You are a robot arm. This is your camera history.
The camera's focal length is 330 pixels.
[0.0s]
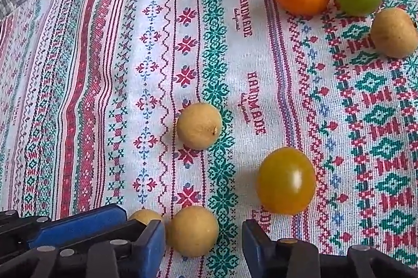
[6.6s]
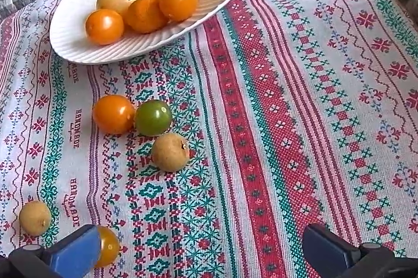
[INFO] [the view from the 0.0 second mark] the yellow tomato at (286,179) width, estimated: 2.8 cm
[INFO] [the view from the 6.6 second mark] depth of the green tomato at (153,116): 23.0 cm
